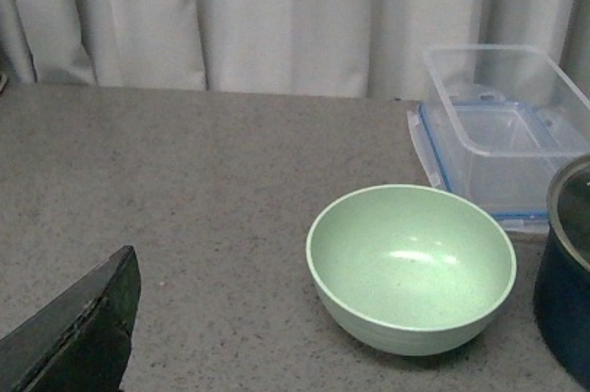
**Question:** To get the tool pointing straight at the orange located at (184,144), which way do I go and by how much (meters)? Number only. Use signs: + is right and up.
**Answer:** not found

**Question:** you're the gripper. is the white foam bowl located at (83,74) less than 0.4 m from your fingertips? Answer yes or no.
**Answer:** not in the image

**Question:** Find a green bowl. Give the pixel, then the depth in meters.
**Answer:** (413,267), 0.430 m

